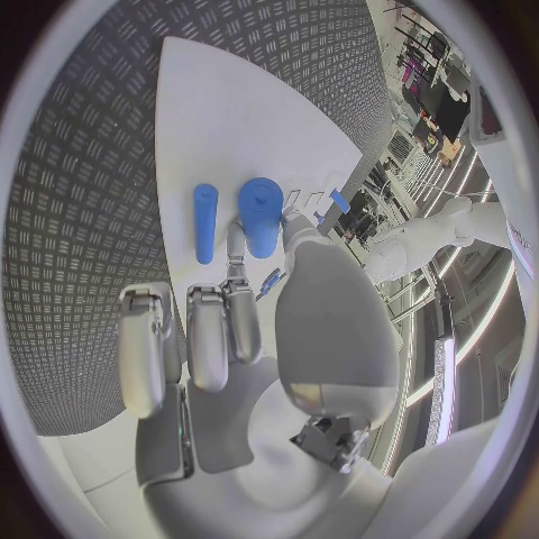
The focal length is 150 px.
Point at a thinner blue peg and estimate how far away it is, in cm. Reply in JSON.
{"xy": [204, 222], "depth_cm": 8.3}
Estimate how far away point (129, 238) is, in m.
0.067
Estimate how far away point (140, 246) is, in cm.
7.7
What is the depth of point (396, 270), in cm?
29.5
